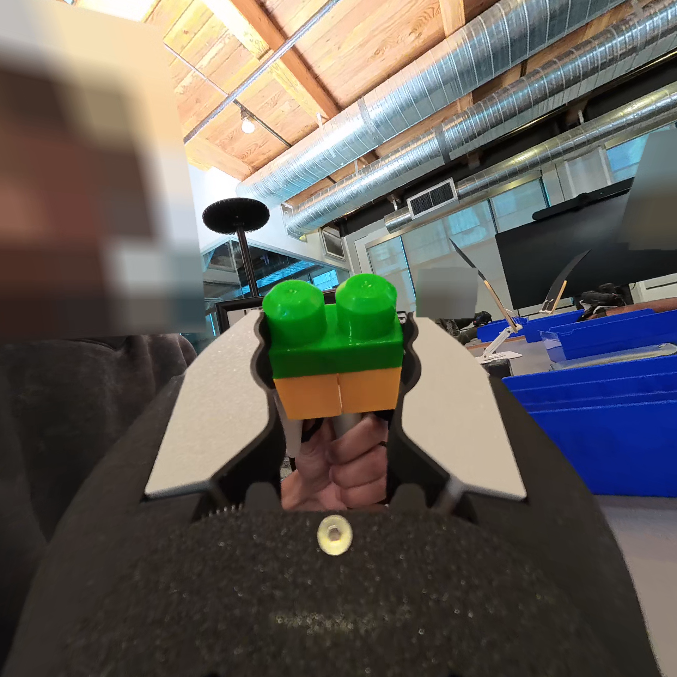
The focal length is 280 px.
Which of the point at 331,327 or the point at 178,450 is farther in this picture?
the point at 331,327

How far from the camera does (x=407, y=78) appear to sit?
2.297 m

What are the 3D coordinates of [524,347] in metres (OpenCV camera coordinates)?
(0.872, 0.042, 1.329)

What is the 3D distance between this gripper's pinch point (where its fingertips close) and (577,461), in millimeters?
353

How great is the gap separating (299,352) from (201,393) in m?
0.049

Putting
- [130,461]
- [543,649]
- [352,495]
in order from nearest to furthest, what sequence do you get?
1. [543,649]
2. [130,461]
3. [352,495]

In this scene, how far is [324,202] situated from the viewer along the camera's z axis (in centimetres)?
365.1

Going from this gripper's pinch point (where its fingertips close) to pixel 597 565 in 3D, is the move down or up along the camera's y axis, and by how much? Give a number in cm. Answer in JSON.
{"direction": "down", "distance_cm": 4.9}

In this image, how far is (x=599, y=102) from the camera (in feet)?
11.675

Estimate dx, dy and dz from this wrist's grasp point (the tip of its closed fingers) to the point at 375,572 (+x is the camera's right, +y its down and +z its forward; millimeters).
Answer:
(7, 47, -99)

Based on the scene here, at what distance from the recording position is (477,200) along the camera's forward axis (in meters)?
4.586

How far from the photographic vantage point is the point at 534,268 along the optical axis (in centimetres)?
334.3

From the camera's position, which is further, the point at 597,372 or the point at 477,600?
the point at 597,372

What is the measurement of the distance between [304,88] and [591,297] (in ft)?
8.810

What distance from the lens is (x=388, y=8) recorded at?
2.209 m

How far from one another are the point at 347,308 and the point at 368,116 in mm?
3060

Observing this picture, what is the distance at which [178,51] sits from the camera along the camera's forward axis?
2163 mm

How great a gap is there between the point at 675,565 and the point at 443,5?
10.528 feet

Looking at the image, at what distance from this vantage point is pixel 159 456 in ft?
0.215

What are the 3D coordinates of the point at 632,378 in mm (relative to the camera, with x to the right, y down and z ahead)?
(451, 61, 435)

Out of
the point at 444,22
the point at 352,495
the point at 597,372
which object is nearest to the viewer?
the point at 352,495

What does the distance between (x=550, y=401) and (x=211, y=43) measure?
3186mm

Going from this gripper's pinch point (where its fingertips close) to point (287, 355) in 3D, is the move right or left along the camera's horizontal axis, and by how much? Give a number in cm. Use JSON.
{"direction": "left", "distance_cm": 2.2}

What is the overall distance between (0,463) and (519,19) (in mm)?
3241

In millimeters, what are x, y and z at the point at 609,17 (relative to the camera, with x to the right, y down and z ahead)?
(2373, -2812, 2490)

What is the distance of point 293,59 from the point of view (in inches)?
92.05

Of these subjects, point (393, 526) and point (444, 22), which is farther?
point (444, 22)
